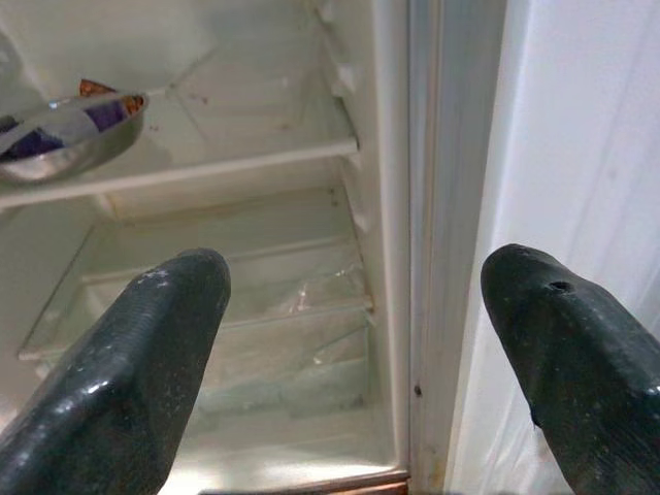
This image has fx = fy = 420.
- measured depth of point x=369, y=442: 55 cm
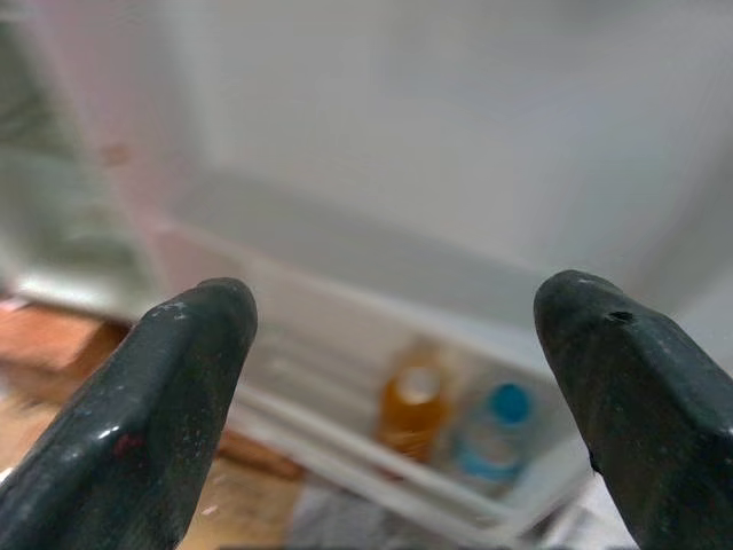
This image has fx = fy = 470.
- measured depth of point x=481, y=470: 44 cm
